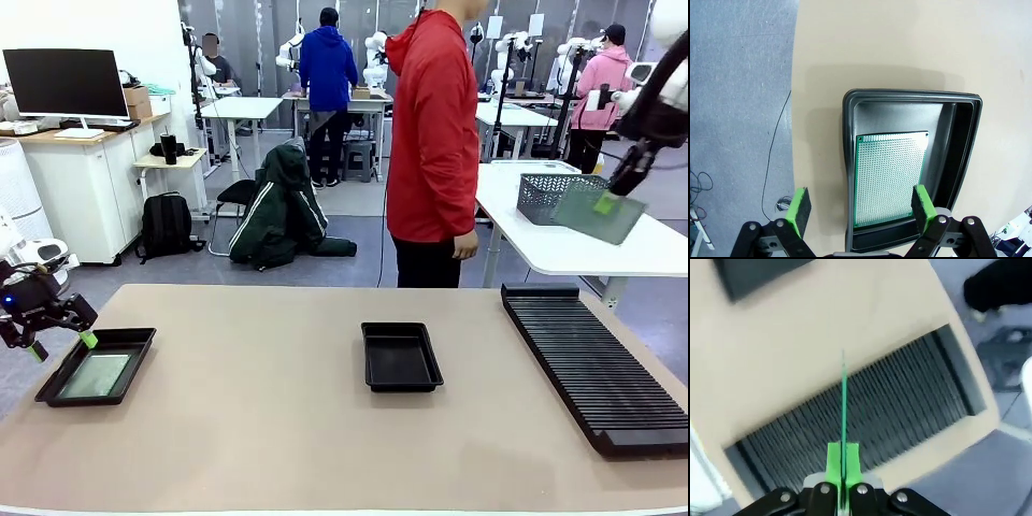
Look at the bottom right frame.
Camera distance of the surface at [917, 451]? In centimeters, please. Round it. About 49 centimeters.
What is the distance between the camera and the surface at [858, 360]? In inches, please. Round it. About 19 inches.
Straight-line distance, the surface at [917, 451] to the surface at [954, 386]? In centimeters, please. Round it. About 15 centimeters.
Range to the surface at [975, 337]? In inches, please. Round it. About 55 inches.
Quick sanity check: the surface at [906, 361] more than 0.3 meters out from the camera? Yep.
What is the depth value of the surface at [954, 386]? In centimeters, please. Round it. About 47 centimeters.
